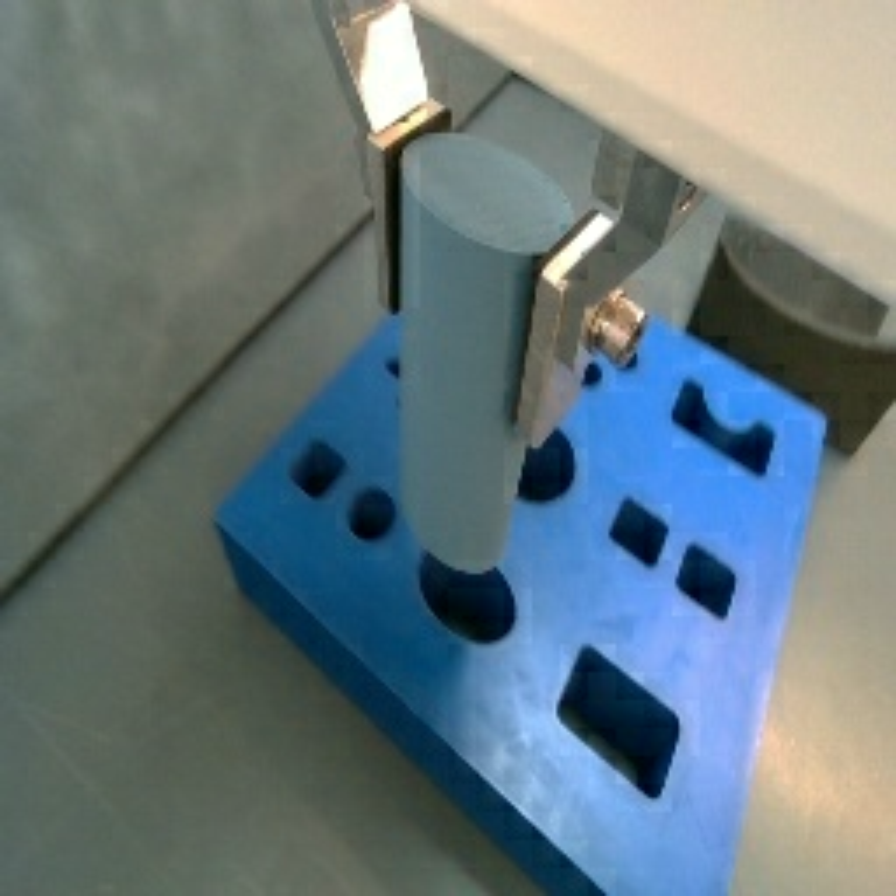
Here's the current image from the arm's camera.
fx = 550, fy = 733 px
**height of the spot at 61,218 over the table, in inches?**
It's 3.2 in up.

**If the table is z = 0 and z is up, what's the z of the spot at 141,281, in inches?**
Its height is 1.9 in.

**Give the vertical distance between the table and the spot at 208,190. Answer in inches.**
Its height is 2.4 in.

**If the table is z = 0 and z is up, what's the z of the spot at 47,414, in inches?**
It's 1.4 in up.

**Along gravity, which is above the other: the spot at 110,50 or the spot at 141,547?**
It's the spot at 110,50.

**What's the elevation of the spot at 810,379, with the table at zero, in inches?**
Its height is 1.2 in.

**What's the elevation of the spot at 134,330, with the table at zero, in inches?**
Its height is 1.5 in.

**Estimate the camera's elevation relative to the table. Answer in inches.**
It's 10.3 in up.

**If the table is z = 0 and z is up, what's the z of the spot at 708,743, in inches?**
Its height is 2.0 in.

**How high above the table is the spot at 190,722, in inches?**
It's 0.0 in up.

